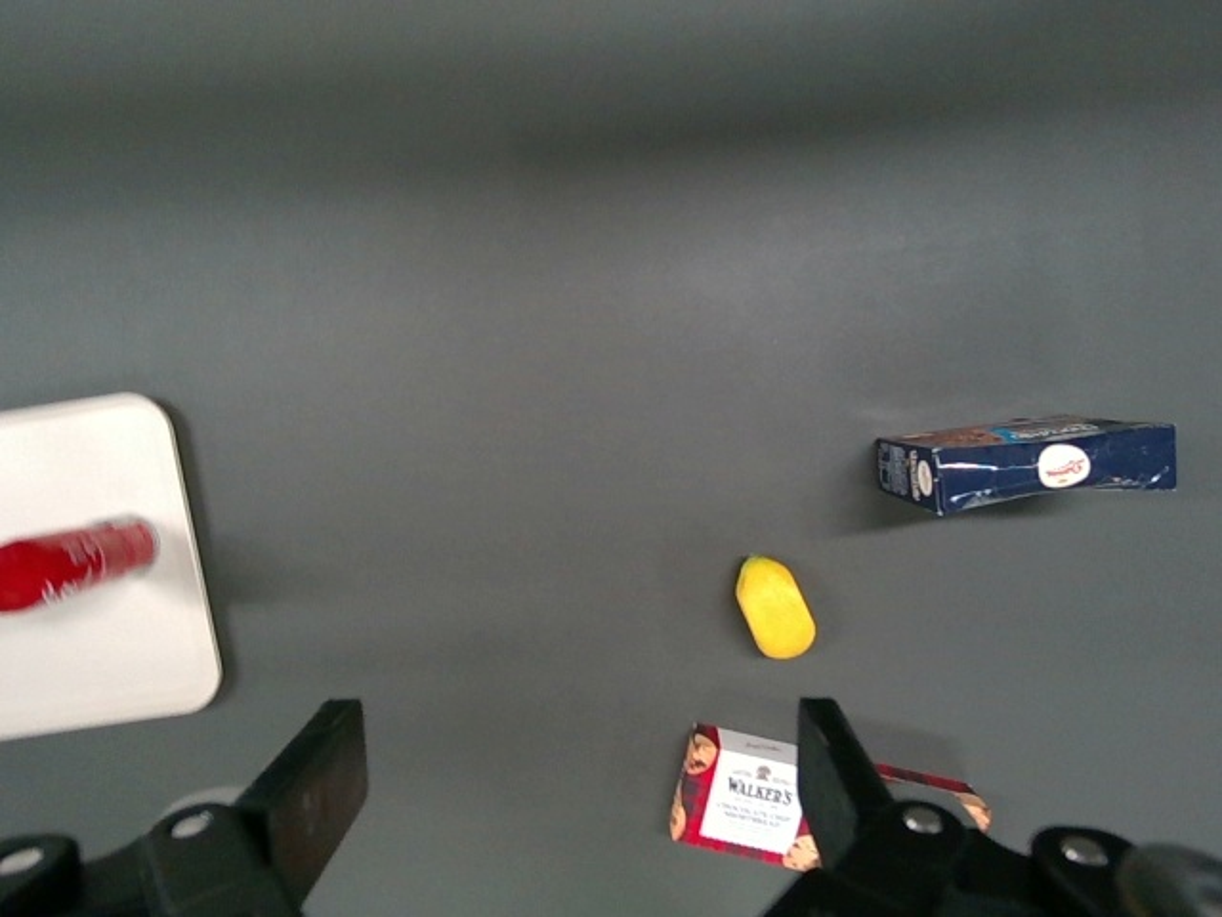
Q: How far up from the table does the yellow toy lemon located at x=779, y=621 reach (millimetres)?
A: 47 millimeters
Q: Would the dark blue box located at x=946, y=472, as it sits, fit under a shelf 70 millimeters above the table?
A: no
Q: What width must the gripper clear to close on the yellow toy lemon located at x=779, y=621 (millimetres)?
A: 47 millimeters
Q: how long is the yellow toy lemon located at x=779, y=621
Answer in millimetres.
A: 83 millimeters
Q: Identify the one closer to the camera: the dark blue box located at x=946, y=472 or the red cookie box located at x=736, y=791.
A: the dark blue box
